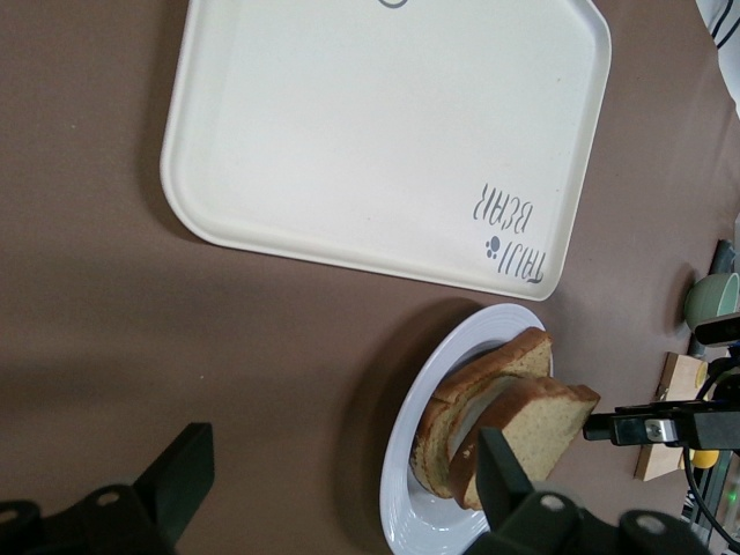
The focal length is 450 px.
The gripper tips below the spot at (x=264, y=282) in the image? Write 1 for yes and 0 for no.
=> 1.
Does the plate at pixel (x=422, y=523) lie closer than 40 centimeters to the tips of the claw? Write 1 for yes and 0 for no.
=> 1
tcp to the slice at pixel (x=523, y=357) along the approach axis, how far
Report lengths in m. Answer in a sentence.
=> The fingertips would draw even with the slice at pixel (x=523, y=357) after a forward move of 0.191 meters.
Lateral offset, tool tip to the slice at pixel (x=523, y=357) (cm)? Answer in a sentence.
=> Centering the tool tip on the slice at pixel (x=523, y=357) calls for a sideways translation of 12.9 centimeters to the right.
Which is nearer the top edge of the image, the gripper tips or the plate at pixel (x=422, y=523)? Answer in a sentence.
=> The gripper tips are closer to the top edge than the plate at pixel (x=422, y=523).
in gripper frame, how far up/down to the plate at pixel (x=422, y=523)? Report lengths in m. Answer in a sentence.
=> In the end effector's frame, the vertical correction needed to align with the plate at pixel (x=422, y=523) is 0.133 meters down.
